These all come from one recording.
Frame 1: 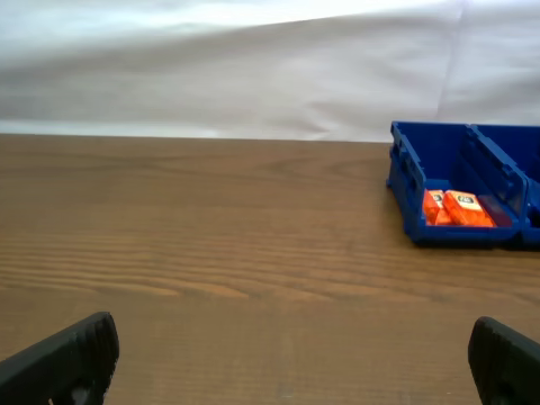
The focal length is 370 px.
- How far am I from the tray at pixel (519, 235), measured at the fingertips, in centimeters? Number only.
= 34.6
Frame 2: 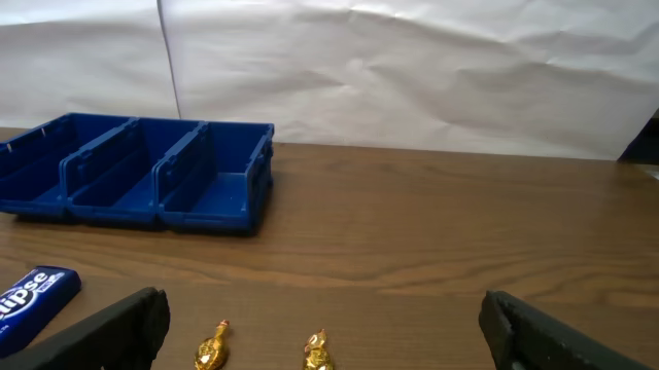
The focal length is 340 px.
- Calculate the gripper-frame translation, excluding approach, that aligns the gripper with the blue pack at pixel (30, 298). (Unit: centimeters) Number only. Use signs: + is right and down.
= -23.7, 12.8
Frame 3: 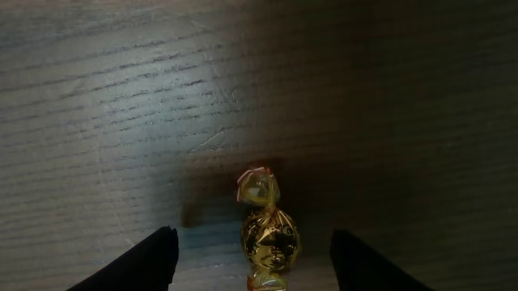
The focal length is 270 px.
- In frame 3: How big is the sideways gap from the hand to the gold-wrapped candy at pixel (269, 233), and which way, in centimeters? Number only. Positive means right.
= 0.4
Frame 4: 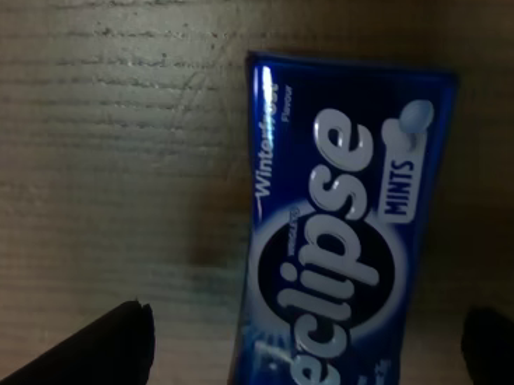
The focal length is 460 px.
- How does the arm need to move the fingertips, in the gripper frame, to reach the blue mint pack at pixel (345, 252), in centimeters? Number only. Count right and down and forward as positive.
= 0.6, -1.9, -0.6
